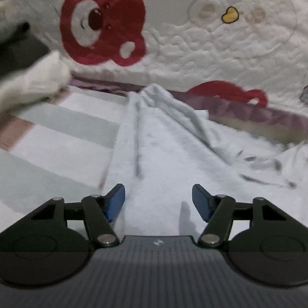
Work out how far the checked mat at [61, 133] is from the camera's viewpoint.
Around 23.1 centimeters
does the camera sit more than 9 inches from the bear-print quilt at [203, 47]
Yes
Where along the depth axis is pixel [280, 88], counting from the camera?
Around 31.3 centimeters
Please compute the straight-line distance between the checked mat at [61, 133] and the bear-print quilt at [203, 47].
Around 30.5 centimeters
